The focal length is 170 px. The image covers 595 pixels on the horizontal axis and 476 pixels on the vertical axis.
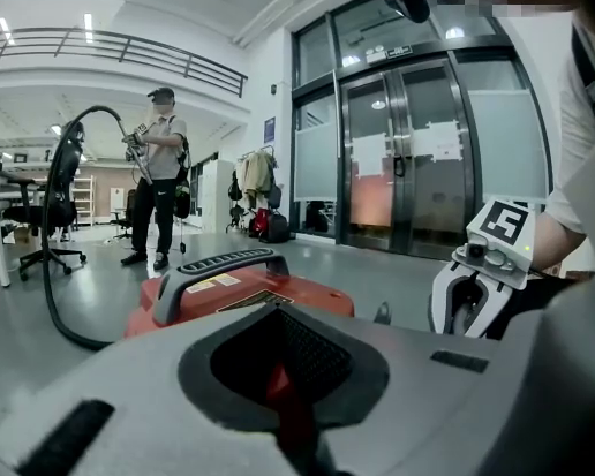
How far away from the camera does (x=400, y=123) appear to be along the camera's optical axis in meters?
1.821

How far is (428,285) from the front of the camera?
1170 millimetres

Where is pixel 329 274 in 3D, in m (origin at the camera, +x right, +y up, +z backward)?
(0.262, -0.305, -1.435)

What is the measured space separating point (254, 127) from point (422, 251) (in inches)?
144.94

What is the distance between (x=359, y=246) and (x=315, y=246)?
636mm

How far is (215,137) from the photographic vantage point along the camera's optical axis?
409.3 cm

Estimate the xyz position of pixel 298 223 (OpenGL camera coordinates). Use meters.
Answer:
(0.014, 0.280, -3.258)

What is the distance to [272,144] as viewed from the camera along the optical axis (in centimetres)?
286.9

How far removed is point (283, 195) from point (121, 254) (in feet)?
8.362

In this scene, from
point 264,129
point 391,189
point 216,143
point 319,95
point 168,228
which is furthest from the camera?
point 216,143

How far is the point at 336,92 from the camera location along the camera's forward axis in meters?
2.177

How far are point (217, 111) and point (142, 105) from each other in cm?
146.9

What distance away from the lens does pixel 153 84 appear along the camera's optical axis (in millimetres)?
1629

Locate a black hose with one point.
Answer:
(46, 271)

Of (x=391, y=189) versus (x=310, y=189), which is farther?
(x=310, y=189)

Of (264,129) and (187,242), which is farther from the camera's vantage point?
(264,129)

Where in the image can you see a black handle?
(225,267)

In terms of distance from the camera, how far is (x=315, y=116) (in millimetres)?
2650

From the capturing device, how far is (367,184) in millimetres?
2290
